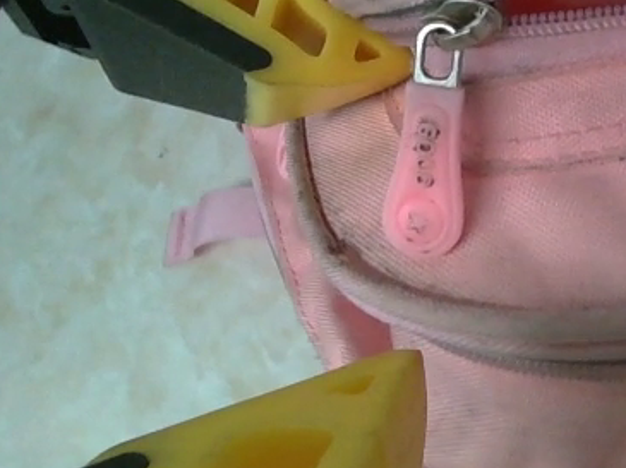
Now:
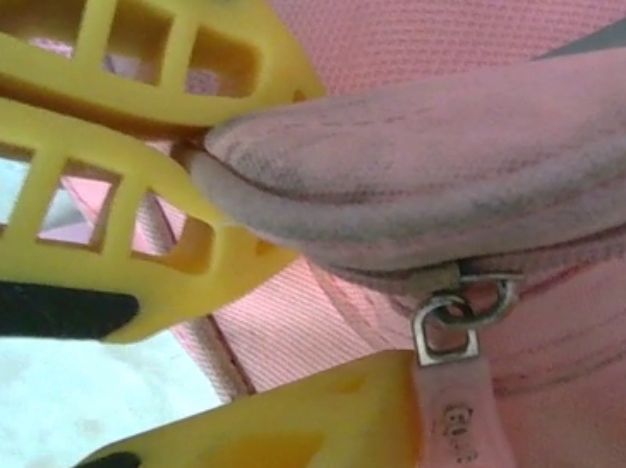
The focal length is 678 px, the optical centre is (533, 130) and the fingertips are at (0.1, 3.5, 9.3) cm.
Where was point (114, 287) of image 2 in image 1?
[257, 40]
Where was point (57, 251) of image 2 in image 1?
[226, 3]
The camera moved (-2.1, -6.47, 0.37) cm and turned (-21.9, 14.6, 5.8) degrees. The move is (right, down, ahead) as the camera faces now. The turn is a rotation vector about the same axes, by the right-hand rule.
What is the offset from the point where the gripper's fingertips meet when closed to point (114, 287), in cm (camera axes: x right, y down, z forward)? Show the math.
Same point in image 1: (257, 40)
Lens distortion: small
With the camera's turn undone = (257, 40) rotated by (21.9, -14.6, -5.8) degrees = (-64, -247)
Shift in y = -247 - 287 = -534 px
Pixels from centre = -247 - 130 = -377 px
Depth = (focal length · move down - pixels from centre · move ahead) / shift = (678 · (-6.47) - (-377) · 0.37) / (-534) = (-4386.66 - (-139.49)) / (-534) = -4247.17 / (-534) = 8.0 cm
Right of the camera = (x - centre x) · depth / focal length = (114 - 533) · 8.0 / 678 = -4.9 cm
Down from the camera = (y - centre y) · depth / focal length = (287 - 130) · 8.0 / 678 = 1.9 cm
From the fingertips = (right, down, depth) - fingertips = (-4.9, 1.9, 8.0) - (0.1, 3.5, 9.3) = (-5.0, -1.6, -1.3) cm
Between the fingers? no
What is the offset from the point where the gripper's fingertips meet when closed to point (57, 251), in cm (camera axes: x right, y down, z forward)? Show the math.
Same point in image 1: (226, 3)
Lens distortion: small
With the camera's turn undone = (226, 3) rotated by (21.9, -14.6, -5.8) degrees = (-133, -304)
Shift in y = -304 - 251 = -555 px
Pixels from centre = -304 - 130 = -434 px
Depth = (focal length · move down - pixels from centre · move ahead) / shift = (678 · (-6.47) - (-434) · 0.37) / (-555) = (-4386.66 - (-160.58)) / (-555) = -4226.08 / (-555) = 7.6 cm
Right of the camera = (x - centre x) · depth / focal length = (57 - 533) · 7.6 / 678 = -5.3 cm
Down from the camera = (y - centre y) · depth / focal length = (251 - 130) · 7.6 / 678 = 1.4 cm
From the fingertips = (right, down, depth) - fingertips = (-5.3, 1.4, 7.6) - (0.1, 3.5, 9.3) = (-5.4, -2.1, -1.7) cm
Between the fingers? no
